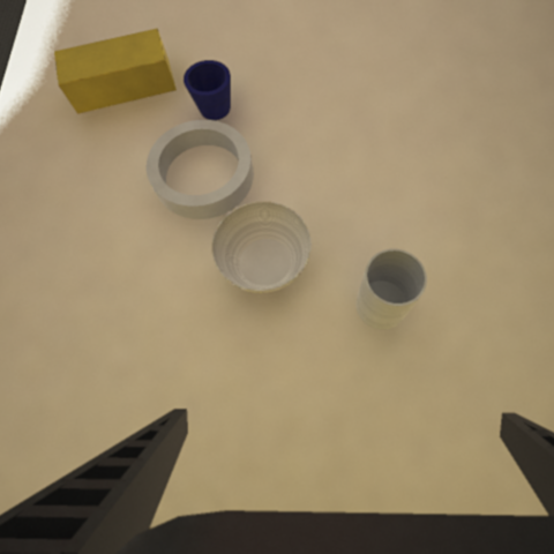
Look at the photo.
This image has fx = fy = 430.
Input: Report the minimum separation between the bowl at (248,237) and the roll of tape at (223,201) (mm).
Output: 27
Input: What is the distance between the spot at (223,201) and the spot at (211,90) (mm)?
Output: 144
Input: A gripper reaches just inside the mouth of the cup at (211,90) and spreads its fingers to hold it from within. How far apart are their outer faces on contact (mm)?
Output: 37
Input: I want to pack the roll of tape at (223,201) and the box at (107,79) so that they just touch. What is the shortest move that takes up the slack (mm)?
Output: 69
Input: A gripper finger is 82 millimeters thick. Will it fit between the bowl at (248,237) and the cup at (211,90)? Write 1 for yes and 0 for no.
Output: 1
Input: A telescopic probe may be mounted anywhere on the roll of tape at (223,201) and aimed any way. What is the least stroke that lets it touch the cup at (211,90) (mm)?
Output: 17
